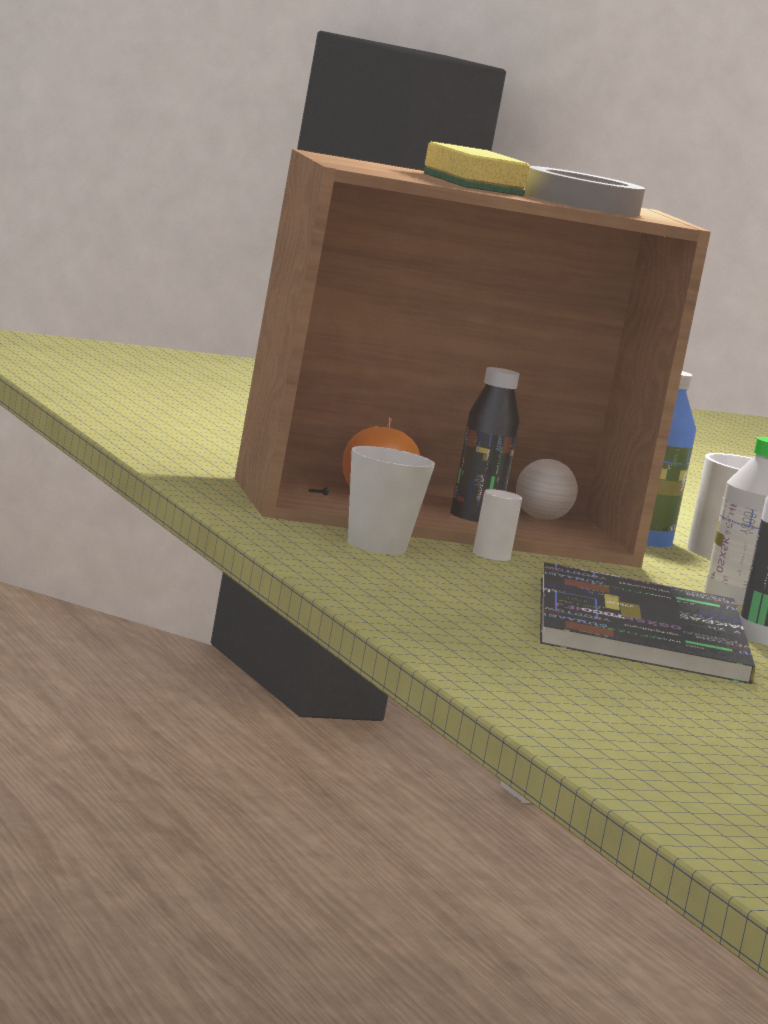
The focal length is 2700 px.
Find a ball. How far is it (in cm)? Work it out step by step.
Location: (547, 489)
Opposite edges: (516, 489), (576, 489)
Size in pixels = 576 − 516 = 60 px
Physical size ≈ 5.5 cm
Distance = focal length × physical size / size in pixels = 2700 × 5.5 / 60 = 247.5 cm
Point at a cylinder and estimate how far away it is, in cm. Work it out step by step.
Location: (497, 525)
Opposite edges: (490, 559), (504, 491)
Size in pixels = √((504 − 490)² + (559 − 491)²) = 69 px
Physical size ≈ 6.0 cm
Distance = focal length × physical size / size in pixels = 2700 × 6.0 / 69 = 234.8 cm
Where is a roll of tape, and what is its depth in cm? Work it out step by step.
Location: (584, 191)
Opposite edges: (527, 179), (642, 202)
Size in pixels = √((642 − 527)² + (202 − 179)²) = 117 px
Physical size ≈ 10.4 cm
Distance = focal length × physical size / size in pixels = 2700 × 10.4 / 117 = 240.0 cm
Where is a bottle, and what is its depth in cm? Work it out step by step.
Location: (487, 443)
Opposite edges: (474, 521), (503, 369)
Size in pixels = √((503 − 474)² + (521 − 369)²) = 155 px
Physical size ≈ 13.9 cm
Distance = focal length × physical size / size in pixels = 2700 × 13.9 / 155 = 242.1 cm
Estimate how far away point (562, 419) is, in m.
2.534
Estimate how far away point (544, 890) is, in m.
4.301
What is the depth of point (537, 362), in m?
2.516
